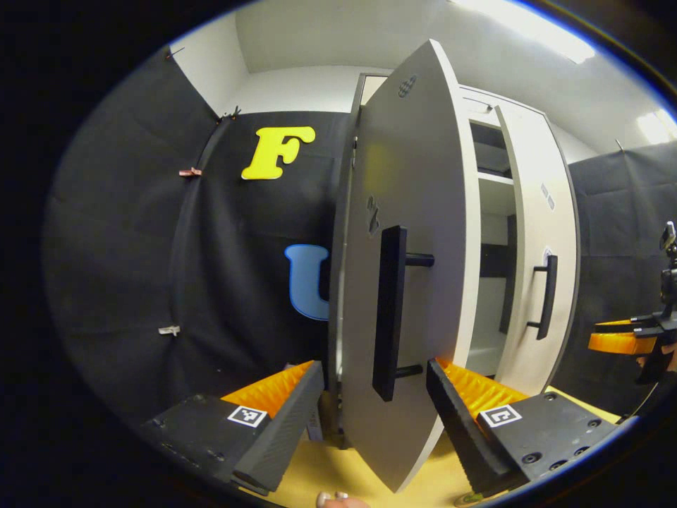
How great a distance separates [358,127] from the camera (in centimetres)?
40.5

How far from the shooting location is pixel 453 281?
134 mm

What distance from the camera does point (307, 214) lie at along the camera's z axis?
0.851 meters

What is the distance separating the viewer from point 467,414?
0.201 feet

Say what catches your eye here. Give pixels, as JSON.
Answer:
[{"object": "cabinet", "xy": [482, 212]}]

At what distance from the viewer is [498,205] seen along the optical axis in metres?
0.510

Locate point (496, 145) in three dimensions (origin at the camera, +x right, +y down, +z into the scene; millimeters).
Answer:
(403, -337, 427)

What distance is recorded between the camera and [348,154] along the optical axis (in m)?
0.397

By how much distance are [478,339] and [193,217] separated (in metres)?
1.123

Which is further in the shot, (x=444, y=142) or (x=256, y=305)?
(x=256, y=305)

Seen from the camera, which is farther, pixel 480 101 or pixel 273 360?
pixel 273 360

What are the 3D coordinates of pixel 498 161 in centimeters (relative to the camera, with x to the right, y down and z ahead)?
(47.7, -33.5, 51.2)

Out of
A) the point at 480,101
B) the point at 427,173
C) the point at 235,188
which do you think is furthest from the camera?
the point at 235,188

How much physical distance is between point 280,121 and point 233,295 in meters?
0.872

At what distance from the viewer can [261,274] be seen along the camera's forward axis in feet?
2.704

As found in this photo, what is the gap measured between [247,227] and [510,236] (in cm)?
93.8

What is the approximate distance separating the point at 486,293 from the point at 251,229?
865mm

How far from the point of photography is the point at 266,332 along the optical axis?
2.698 feet
